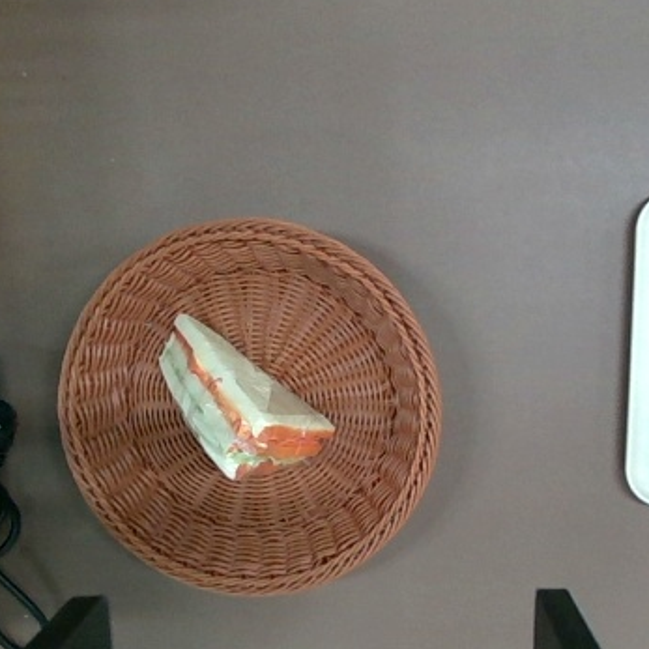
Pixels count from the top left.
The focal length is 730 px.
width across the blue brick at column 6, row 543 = blue brick not visible
round wicker basket pixel = column 133, row 461
